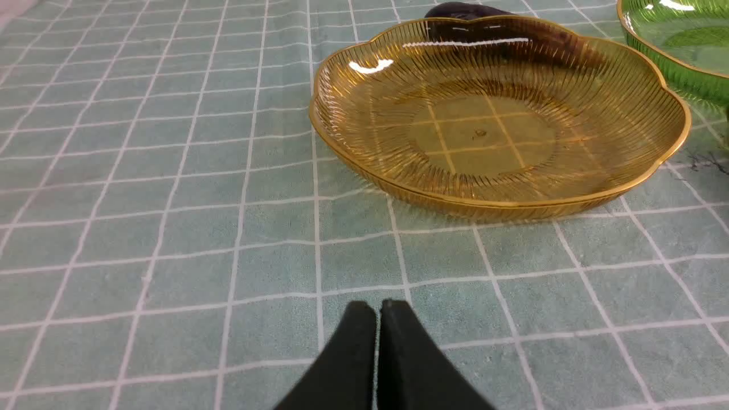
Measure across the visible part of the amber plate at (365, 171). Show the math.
True span ≈ 23.4 cm
Opposite edges: (314, 76), (670, 156)
Span in the image = sqrt((670 - 314)^2 + (156 - 76)^2) = 365 px
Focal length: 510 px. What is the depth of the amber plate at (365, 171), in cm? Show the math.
Distance from the camera = focal length * true span / span in the image = 510 * 23.4 / 365 = 32.7 cm
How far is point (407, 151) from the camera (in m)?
0.37
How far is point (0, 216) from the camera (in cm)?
33.0
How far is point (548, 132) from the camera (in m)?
0.38
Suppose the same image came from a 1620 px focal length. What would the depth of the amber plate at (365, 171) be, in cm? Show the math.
Distance from the camera = focal length * true span / span in the image = 1620 * 23.4 / 365 = 103.9 cm
